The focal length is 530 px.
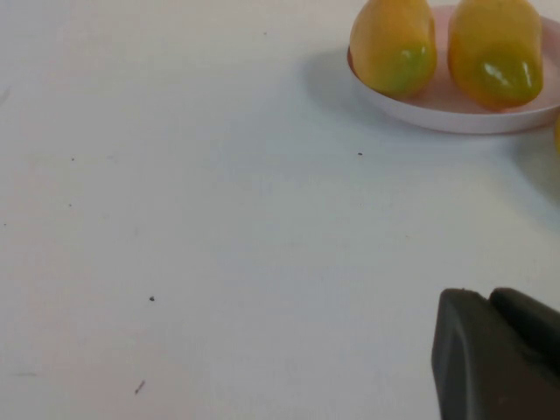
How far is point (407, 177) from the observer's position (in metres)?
0.342

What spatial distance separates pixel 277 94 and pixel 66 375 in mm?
271

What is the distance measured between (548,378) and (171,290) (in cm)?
23.3

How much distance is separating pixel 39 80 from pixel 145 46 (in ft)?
0.339

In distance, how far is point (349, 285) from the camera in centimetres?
27.9

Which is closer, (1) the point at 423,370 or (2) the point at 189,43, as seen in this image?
(1) the point at 423,370

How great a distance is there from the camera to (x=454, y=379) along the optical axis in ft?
0.324

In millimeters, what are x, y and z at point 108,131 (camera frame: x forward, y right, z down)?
(409, -129, -69)

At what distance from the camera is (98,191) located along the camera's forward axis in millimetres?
355

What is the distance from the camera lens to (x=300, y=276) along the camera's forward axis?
286 millimetres

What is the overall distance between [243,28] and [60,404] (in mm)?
407

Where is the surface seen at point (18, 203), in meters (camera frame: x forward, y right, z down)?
(0.351, -0.169, -0.012)

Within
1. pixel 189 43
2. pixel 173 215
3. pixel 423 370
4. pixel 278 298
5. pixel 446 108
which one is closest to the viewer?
pixel 423 370

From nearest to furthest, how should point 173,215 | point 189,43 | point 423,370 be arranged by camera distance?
point 423,370 < point 173,215 < point 189,43

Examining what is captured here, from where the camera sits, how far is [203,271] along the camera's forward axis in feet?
0.966

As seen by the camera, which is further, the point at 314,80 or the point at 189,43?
the point at 189,43

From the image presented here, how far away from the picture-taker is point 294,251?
30.1cm

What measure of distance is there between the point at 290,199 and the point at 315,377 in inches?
4.97

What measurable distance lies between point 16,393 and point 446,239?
0.761ft

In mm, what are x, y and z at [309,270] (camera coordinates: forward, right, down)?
(289, 18, 27)

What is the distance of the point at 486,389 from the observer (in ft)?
0.224

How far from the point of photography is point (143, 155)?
1.253ft

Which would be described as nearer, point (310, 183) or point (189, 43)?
point (310, 183)
